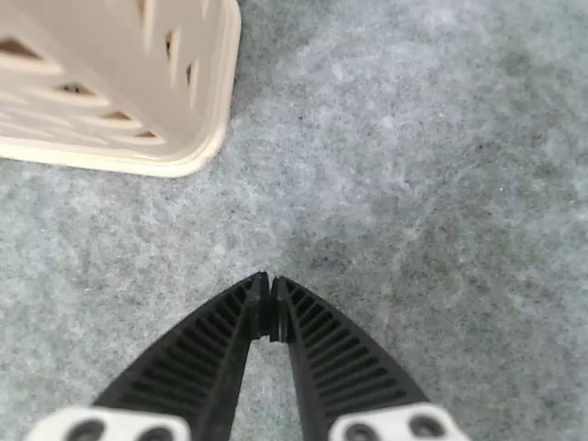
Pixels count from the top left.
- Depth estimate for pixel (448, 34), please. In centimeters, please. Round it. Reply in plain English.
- Looking through the camera, pixel (448, 34) is about 14 centimeters away.
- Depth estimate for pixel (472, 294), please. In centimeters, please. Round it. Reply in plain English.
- Looking through the camera, pixel (472, 294) is about 13 centimeters away.
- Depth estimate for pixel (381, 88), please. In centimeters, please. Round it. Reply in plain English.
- Looking through the camera, pixel (381, 88) is about 14 centimeters away.
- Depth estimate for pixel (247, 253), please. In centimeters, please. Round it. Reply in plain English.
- Looking through the camera, pixel (247, 253) is about 14 centimeters away.
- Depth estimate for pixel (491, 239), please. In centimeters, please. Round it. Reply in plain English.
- Looking through the camera, pixel (491, 239) is about 14 centimeters away.
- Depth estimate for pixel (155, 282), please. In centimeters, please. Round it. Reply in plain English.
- Looking through the camera, pixel (155, 282) is about 14 centimeters away.
